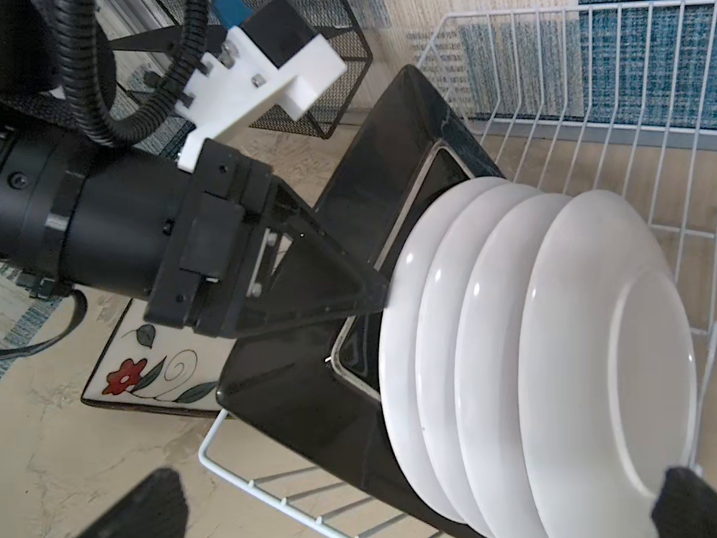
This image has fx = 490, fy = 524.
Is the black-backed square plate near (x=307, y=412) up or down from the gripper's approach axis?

down

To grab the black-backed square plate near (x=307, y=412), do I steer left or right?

left

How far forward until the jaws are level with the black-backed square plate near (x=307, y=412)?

about 10.9 cm

